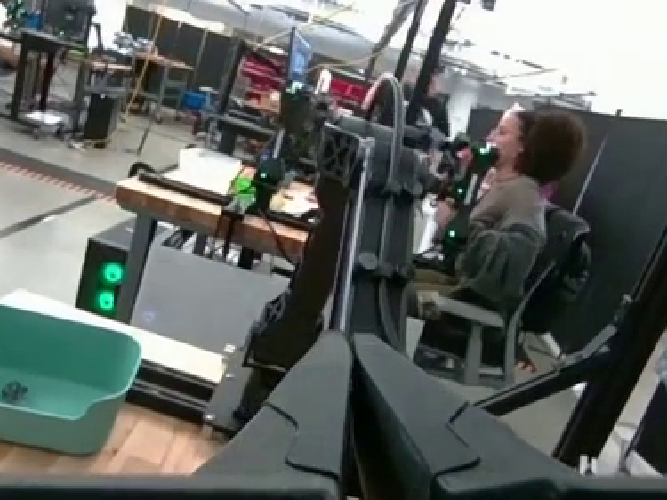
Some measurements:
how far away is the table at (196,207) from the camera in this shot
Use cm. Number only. 168
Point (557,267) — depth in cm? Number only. 217
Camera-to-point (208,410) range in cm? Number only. 67
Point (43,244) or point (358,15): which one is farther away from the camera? point (358,15)
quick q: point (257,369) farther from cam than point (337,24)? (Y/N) N
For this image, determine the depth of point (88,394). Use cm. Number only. 64
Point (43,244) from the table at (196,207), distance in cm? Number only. 198
